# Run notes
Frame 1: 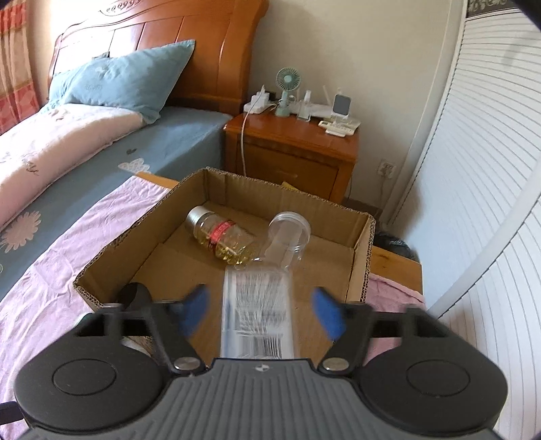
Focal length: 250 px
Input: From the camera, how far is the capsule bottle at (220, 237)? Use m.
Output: Estimated at 0.283 meters.
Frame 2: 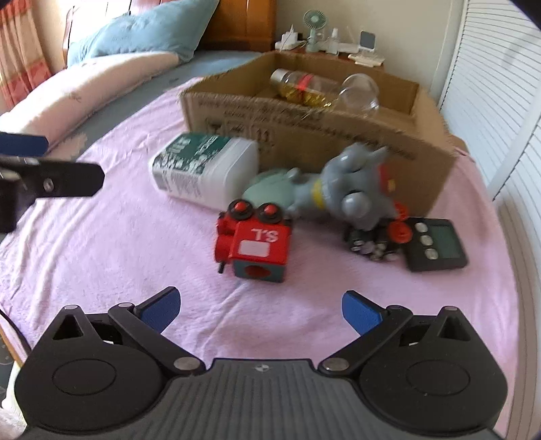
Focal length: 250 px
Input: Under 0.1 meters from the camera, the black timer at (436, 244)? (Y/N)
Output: N
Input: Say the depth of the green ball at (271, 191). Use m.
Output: The camera is 0.197 meters from the green ball at (271, 191).
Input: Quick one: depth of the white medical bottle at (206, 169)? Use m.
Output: 0.185 meters.
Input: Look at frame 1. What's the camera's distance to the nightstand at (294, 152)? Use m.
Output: Depth: 0.820 meters.
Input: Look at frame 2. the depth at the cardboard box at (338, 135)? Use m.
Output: It's 0.181 meters away.
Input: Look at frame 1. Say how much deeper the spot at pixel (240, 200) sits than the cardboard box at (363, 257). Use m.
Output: Something like 0.100 meters.
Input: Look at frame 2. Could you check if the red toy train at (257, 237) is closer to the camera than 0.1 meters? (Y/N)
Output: N
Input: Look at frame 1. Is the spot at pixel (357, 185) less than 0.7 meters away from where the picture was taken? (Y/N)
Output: N
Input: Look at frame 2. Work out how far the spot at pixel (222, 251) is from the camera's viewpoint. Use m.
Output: Around 0.164 meters.
